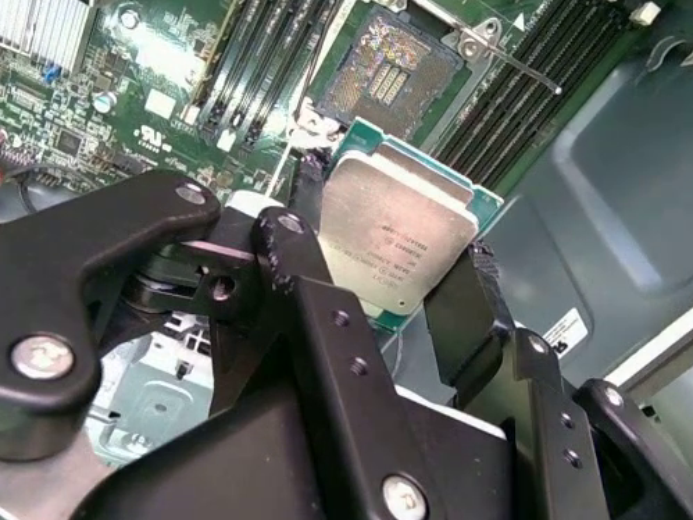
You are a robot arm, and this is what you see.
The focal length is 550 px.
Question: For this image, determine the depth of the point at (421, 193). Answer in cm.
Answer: 14.0 centimeters

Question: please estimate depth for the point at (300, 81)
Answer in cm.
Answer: 27.2 centimeters

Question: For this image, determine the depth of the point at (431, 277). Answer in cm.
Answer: 15.4 centimeters

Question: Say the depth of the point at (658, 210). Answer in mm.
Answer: 208 millimeters

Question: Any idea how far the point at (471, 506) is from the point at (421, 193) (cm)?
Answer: 8.2 centimeters

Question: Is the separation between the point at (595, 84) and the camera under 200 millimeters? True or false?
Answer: False

